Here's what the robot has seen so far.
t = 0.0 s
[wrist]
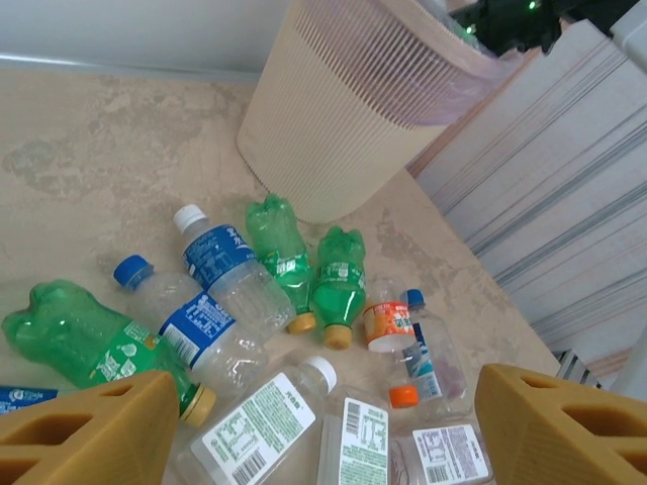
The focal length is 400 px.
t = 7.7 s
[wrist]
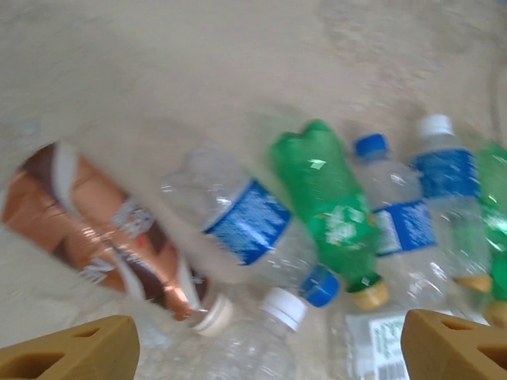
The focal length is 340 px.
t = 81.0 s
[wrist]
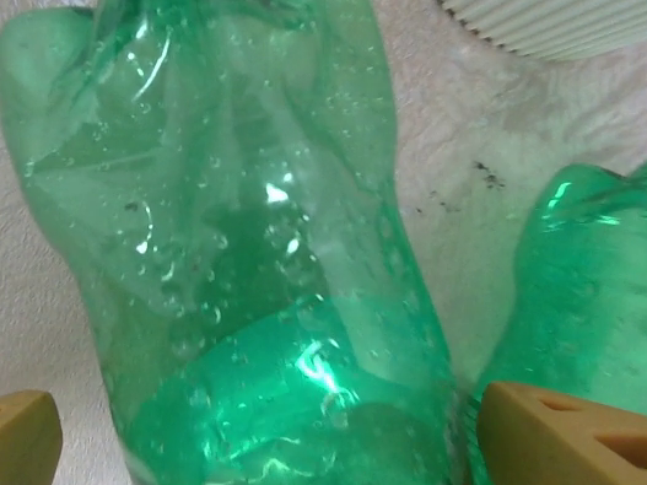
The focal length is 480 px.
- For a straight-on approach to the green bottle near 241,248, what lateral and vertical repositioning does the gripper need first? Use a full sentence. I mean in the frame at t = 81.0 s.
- In its own frame, the gripper should go toward the green bottle near 241,248 by 0.3 centimeters to the left and 4.2 centimeters up.
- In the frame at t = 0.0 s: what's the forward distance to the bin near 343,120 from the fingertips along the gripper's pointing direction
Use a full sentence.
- The approach-axis offset between the TCP and the bin near 343,120 is 38.4 centimeters.
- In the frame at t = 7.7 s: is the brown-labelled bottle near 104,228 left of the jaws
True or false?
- True.
